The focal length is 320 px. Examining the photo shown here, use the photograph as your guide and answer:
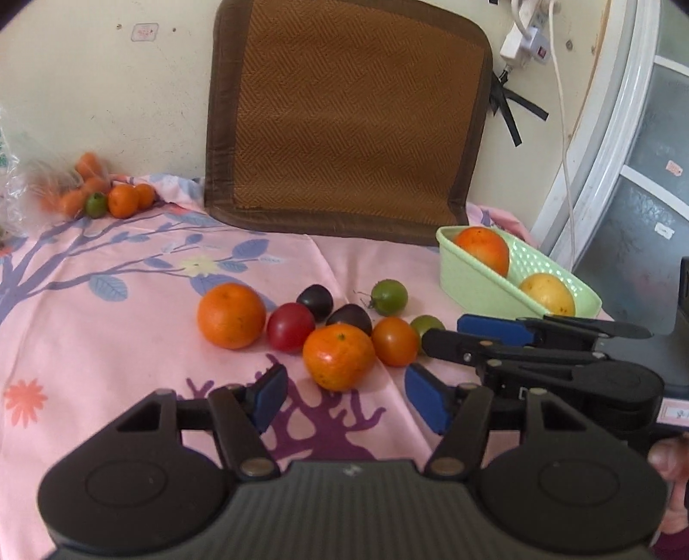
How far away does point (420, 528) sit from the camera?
42 millimetres

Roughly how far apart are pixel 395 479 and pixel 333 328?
11.9cm

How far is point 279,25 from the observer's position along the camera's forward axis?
264 mm

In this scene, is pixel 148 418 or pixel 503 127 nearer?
pixel 148 418

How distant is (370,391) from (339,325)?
0.147 ft

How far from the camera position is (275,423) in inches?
5.91

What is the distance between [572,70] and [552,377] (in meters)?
0.658

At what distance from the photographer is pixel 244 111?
32.4cm

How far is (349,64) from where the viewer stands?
1.053ft

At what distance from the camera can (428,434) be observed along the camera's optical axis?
0.541ft

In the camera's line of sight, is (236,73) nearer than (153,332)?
No

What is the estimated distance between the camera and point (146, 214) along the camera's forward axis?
0.978ft

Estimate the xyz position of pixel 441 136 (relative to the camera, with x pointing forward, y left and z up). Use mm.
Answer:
(408, -129, 229)

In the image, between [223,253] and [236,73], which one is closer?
[223,253]

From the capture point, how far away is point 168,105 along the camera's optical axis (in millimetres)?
291

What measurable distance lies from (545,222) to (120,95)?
784 mm

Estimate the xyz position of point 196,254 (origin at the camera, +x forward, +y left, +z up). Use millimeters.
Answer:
(252, 134, 35)
